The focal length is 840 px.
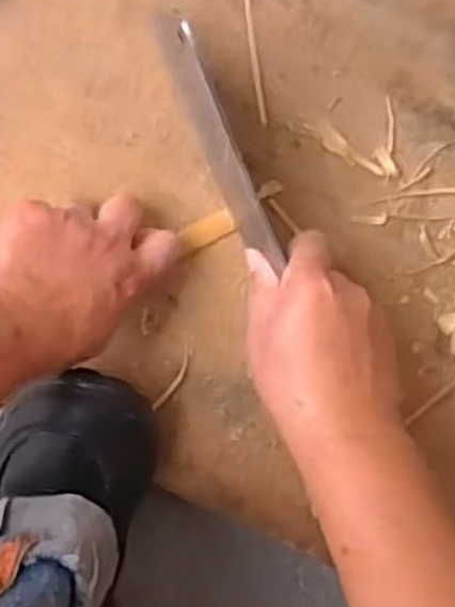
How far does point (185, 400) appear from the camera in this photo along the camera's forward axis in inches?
20.59

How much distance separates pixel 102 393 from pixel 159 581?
0.168 meters

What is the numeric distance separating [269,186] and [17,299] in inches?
7.16

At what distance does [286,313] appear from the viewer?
42.7 cm

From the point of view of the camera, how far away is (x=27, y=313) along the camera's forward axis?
1.332ft

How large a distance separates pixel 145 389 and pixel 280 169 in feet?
0.525

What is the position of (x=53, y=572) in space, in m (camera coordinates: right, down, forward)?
(-0.071, 0.108, 0.346)

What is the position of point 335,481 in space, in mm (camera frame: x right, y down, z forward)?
(50, 82, 401)

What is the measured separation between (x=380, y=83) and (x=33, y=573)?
0.349 m

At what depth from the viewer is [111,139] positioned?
0.499 metres

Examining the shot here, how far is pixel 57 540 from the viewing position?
364mm

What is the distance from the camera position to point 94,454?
0.459 metres

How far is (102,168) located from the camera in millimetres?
500

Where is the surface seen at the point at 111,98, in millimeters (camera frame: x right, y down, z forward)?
(-70, -124, 495)

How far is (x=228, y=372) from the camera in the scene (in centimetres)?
52.5

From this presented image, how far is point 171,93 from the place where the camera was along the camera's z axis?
0.500 metres
